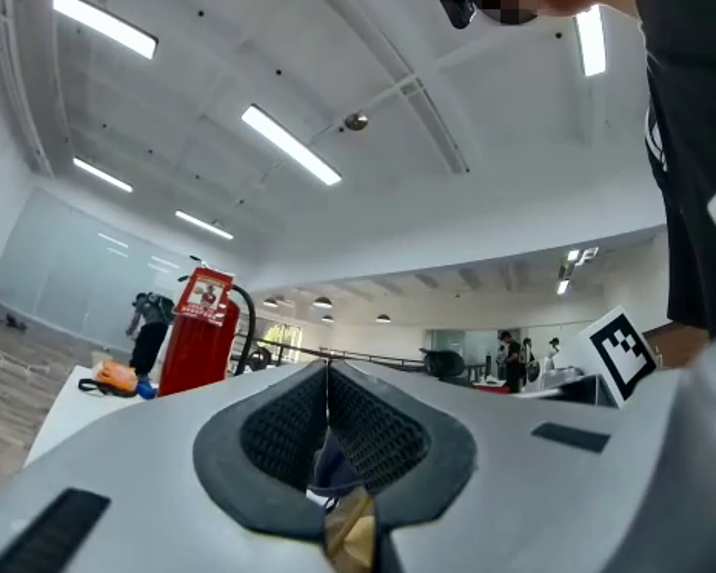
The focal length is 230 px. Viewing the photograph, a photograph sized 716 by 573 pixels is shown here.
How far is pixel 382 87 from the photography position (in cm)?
193.8

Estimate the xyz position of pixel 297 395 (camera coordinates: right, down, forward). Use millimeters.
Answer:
(-24, 47, 94)

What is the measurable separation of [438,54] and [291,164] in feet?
8.716

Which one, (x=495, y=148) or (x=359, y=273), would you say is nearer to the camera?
(x=495, y=148)

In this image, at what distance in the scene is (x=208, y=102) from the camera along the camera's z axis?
2153 mm

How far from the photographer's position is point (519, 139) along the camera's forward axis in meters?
2.225

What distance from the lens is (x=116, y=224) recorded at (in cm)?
321.7

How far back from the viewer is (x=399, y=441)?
0.078m

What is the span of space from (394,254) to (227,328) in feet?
9.664

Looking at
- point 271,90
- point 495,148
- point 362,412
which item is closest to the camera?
point 362,412

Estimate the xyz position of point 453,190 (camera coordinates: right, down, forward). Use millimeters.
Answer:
(1300, -1238, 2848)

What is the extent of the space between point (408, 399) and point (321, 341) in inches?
230.58

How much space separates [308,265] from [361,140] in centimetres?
242.0

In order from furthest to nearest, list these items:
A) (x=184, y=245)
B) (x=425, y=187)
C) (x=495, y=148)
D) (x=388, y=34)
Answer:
1. (x=184, y=245)
2. (x=425, y=187)
3. (x=495, y=148)
4. (x=388, y=34)

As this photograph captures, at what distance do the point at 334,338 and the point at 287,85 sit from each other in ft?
17.207

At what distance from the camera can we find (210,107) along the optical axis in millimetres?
2238

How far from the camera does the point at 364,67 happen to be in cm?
173.2

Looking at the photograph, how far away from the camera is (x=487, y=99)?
1838mm

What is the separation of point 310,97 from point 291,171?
151.5 cm

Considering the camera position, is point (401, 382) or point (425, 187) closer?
point (401, 382)

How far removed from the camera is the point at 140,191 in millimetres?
3531

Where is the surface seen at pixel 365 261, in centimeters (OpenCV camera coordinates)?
(12.0, -38.0, 350.1)
